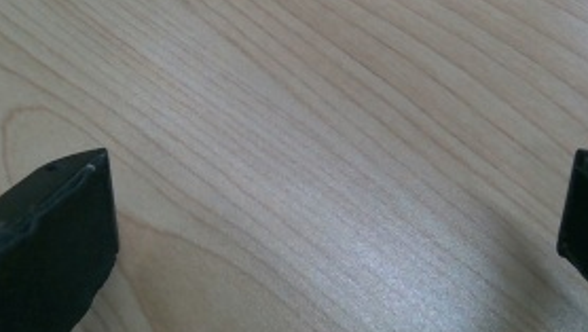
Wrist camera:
The camera is separated from the surface at [130, 191] by 4.5 in.
Seen from the camera, the surface at [223, 85] lies at a depth of 5.0 in.
The camera is separated from the surface at [292, 100] by 4.9 in.
The z-distance from the camera to the surface at [254, 28] is 5.3 in.
The depth at the surface at [111, 146] is 4.7 in.
The surface at [534, 273] appears at a camera distance of 4.1 in.
From where the picture was taken, the surface at [96, 288] is about 3.2 in away.
The distance from the surface at [534, 273] to the surface at [292, 100] is 2.8 in.
